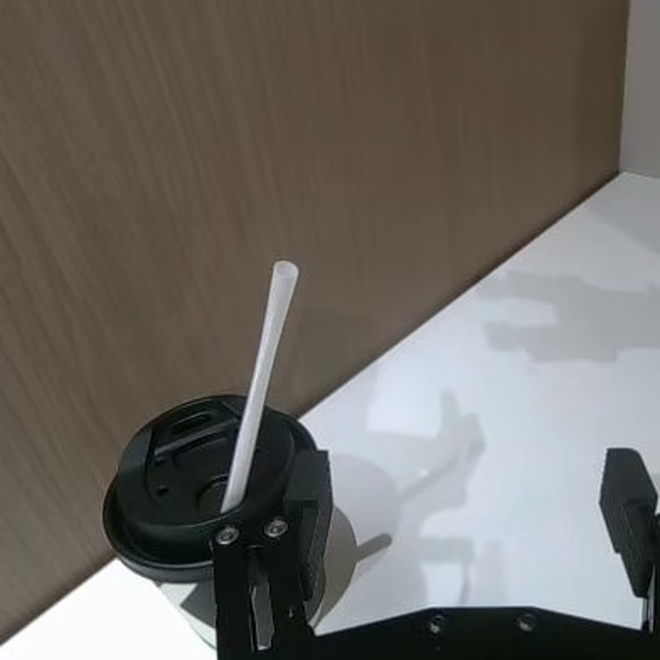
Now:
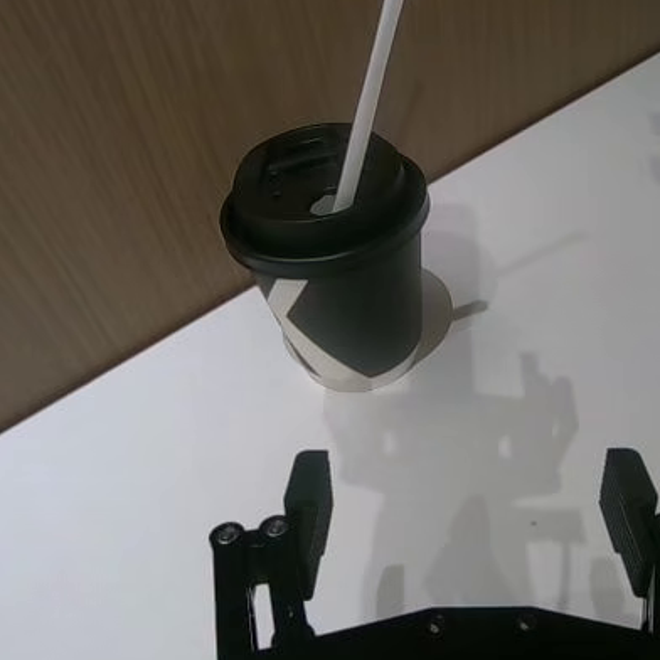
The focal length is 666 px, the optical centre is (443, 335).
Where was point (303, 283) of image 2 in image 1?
[197, 584]
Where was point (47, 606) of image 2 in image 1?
out of view
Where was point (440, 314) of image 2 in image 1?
[345, 552]
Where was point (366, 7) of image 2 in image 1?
[250, 256]
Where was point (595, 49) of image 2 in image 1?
[472, 249]
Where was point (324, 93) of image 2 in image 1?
[211, 338]
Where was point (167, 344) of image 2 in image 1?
[47, 618]
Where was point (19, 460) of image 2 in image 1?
out of view
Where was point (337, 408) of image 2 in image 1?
out of view
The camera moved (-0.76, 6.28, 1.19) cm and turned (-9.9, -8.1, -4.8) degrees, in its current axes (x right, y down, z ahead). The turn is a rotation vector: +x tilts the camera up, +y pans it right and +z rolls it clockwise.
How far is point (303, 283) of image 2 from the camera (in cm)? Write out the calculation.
In image 1: (197, 584)
Lens distortion: small
With the camera's turn undone = (197, 584) rotated by (9.9, 8.1, 4.8) degrees = (294, 437)
Parallax in y = 437 - 283 = 154 px
Pixels from centre = 437 - 335 = 102 px
Depth = (focal length × move down - pixels from centre × move ahead) / parallax = (666 × 6.28 - 102 × 1.19) / 154 = (4182.48 - 121.38) / 154 = 4061.1 / 154 = 26.4 cm
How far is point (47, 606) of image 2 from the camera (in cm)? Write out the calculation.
In image 1: out of view, so can't triangulate
Estimated depth ≈ 26.5 cm
